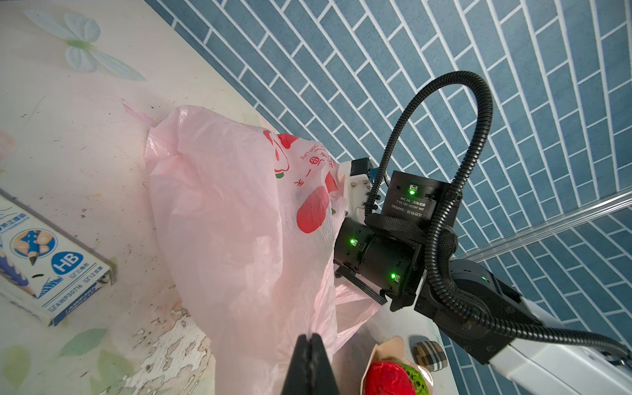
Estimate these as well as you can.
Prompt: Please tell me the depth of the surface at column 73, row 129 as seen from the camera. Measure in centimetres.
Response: 23.8 centimetres

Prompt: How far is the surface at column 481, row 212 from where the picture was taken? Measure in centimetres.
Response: 72.3 centimetres

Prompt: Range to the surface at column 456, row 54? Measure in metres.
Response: 0.460 metres

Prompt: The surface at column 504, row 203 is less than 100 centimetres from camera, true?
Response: yes

